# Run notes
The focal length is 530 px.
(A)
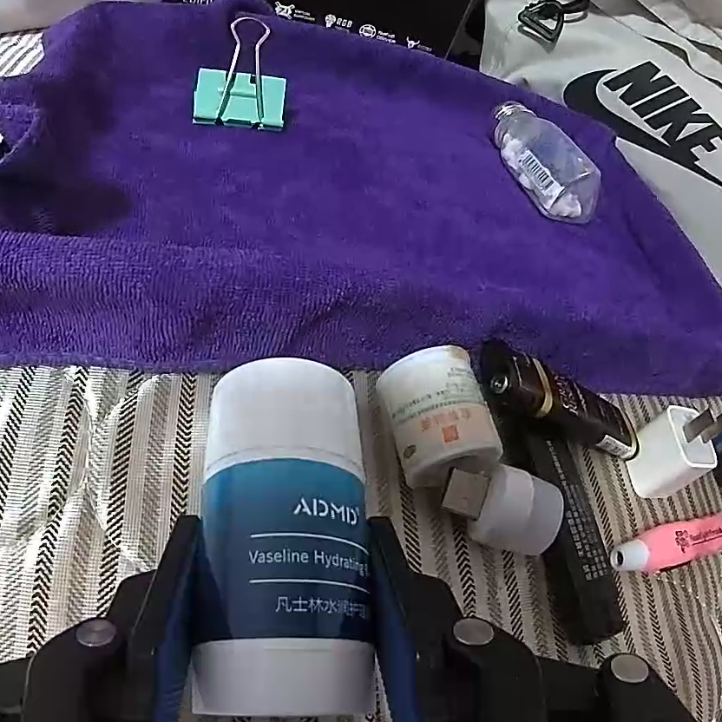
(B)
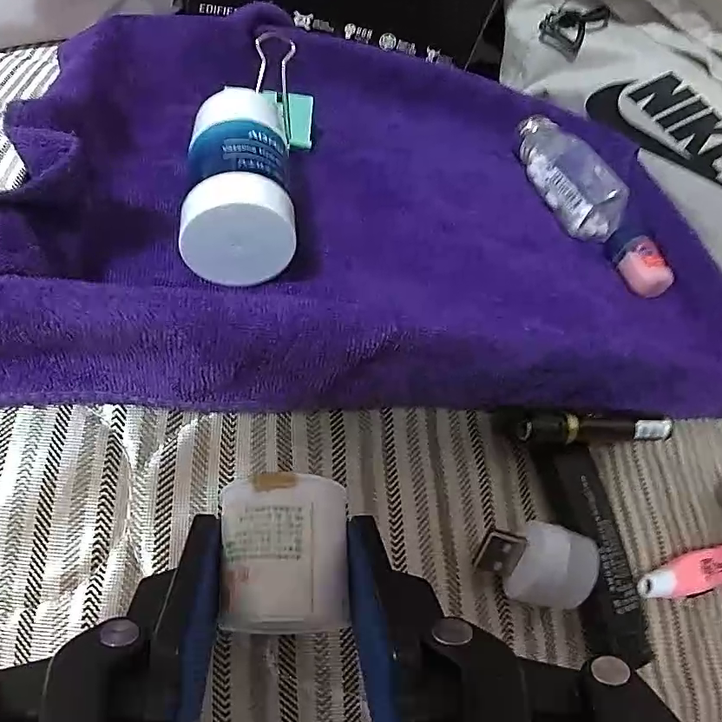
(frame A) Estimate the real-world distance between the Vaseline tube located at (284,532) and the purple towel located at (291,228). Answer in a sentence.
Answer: The segment joining the Vaseline tube located at (284,532) and the purple towel located at (291,228) has a length of 13.0 cm.
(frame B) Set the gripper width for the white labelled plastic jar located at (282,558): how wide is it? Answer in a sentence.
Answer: A gripper closing on the white labelled plastic jar located at (282,558) needs an opening of about 2.5 cm.
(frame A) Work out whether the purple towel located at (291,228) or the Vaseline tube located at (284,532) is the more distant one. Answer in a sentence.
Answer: Depth comparison of the purple towel located at (291,228) and the Vaseline tube located at (284,532): the farther is the purple towel.
